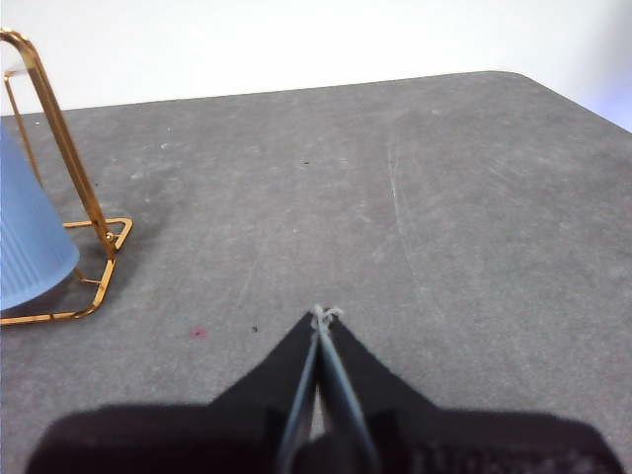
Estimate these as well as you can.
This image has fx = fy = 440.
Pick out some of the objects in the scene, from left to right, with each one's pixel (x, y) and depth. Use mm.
light blue cup: [37, 253], 262 mm
gold metal stand: [111, 243], 351 mm

